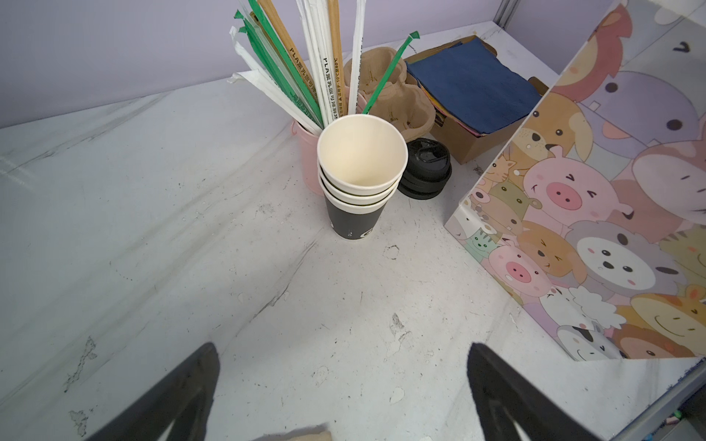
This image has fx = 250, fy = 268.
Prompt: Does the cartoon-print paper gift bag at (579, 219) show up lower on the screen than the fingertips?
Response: No.

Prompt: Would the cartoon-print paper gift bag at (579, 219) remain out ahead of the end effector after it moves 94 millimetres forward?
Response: Yes.

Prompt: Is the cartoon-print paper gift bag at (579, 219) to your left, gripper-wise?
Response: No.

